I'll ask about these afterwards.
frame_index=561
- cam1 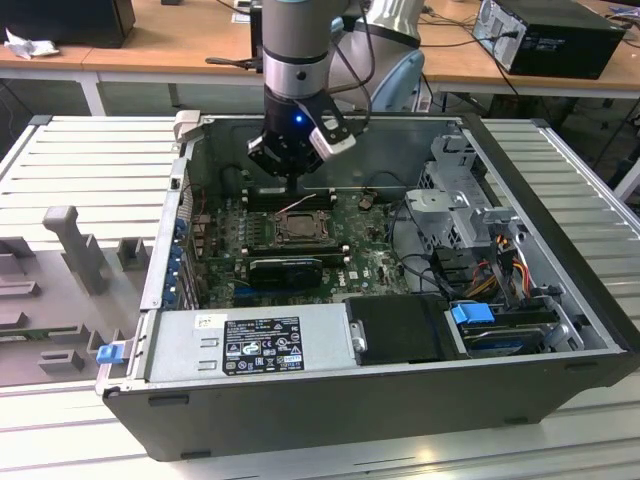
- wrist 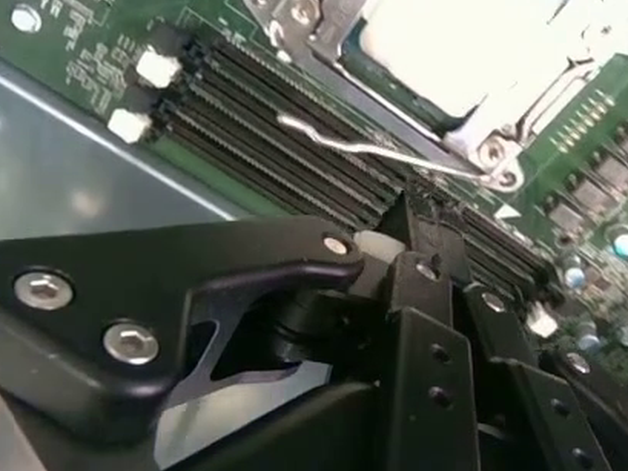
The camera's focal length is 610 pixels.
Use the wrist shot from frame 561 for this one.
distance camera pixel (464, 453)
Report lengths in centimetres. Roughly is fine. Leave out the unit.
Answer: 7
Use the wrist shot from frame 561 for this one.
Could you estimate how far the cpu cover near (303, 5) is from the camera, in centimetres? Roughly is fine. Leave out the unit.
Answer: 17
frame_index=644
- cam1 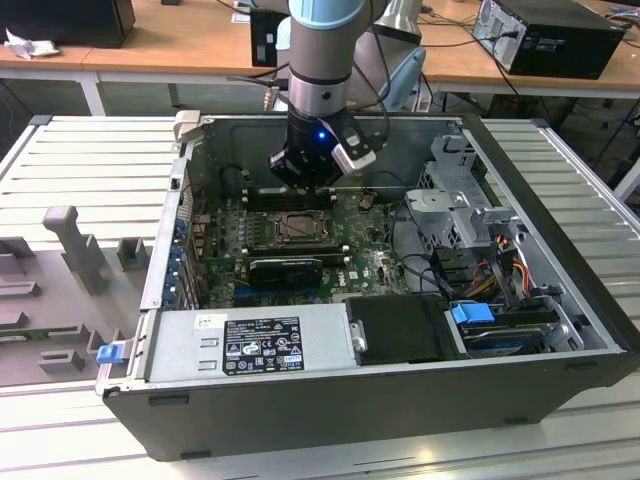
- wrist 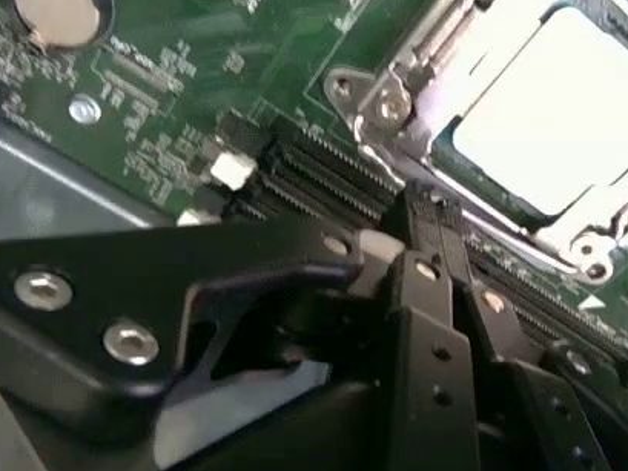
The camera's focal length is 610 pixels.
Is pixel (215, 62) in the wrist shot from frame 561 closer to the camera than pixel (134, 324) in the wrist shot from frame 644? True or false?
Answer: False
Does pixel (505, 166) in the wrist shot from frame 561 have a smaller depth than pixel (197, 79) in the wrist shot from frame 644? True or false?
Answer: False
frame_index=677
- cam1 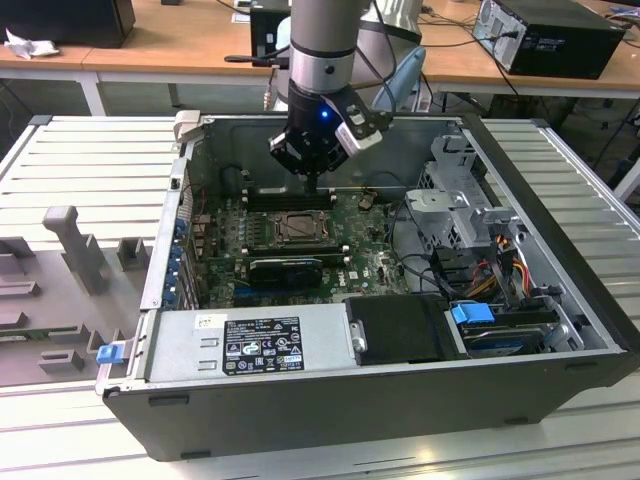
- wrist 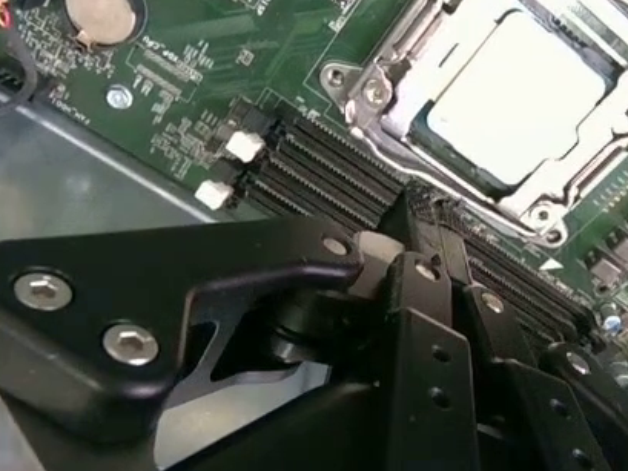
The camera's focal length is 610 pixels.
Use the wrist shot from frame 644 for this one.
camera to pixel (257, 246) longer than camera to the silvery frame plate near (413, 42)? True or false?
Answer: False
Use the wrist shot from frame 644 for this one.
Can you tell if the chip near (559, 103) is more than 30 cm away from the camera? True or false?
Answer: False
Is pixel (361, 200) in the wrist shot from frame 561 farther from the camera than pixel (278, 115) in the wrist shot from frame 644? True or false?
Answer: True
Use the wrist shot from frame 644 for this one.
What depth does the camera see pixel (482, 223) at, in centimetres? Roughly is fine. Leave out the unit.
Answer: 17
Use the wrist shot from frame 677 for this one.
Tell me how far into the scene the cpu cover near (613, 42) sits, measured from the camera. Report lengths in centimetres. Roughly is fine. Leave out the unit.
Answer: 17
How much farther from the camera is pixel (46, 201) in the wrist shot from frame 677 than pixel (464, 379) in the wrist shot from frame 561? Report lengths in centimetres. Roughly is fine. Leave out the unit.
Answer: 12
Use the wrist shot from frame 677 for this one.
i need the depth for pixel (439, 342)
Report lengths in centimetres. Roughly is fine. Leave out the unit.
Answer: 9
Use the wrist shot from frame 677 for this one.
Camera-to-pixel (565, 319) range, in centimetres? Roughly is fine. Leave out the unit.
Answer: 22
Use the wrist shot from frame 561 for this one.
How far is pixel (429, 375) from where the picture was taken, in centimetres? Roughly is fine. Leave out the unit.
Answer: 8
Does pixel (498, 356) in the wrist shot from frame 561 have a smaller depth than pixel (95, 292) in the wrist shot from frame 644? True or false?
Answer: False
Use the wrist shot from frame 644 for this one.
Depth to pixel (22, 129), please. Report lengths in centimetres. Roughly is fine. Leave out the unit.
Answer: 18
